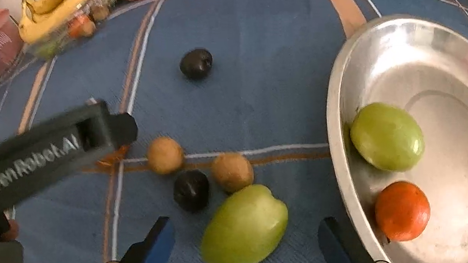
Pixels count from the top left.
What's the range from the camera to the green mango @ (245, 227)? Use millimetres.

108

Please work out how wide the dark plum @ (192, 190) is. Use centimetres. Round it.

2

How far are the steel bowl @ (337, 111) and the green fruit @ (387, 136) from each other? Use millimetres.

32

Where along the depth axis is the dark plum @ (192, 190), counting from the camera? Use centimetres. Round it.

13

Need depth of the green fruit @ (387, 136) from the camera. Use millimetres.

110

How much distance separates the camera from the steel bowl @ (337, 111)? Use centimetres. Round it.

12

